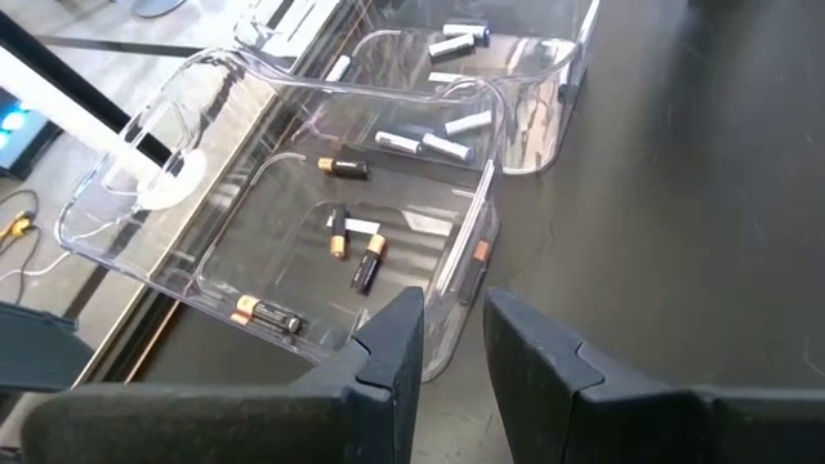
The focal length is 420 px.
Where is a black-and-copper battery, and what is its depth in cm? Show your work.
Location: (370, 259)
Edges: (357, 292), (381, 236)
Span in pixels = sqrt((381 - 357)**2 + (292 - 236)**2) = 61 px
Actual span ~ 4.4 cm
Depth = focal length * actual span / span in pixels = 420 * 4.4 / 61 = 30.3 cm
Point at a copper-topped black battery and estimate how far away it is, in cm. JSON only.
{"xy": [353, 169], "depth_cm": 34.7}
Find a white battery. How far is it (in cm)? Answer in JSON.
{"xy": [454, 129], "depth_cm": 34.3}
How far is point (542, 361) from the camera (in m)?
0.068
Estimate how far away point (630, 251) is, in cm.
26.9
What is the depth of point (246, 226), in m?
0.362
